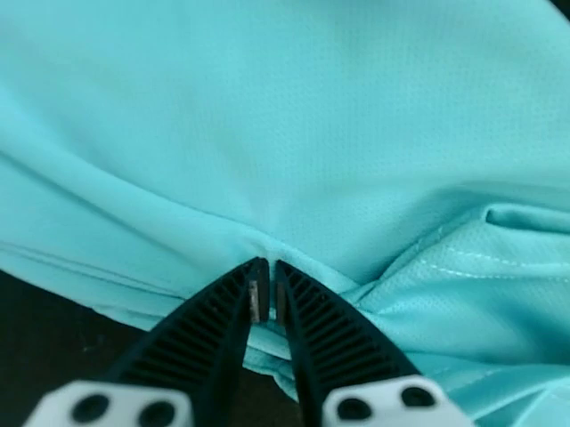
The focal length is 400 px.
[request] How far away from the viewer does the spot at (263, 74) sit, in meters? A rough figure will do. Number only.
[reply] 0.11
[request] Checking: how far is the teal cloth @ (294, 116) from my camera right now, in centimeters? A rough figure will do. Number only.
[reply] 12
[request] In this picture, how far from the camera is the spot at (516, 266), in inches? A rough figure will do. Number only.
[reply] 5
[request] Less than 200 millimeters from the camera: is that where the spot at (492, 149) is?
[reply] Yep
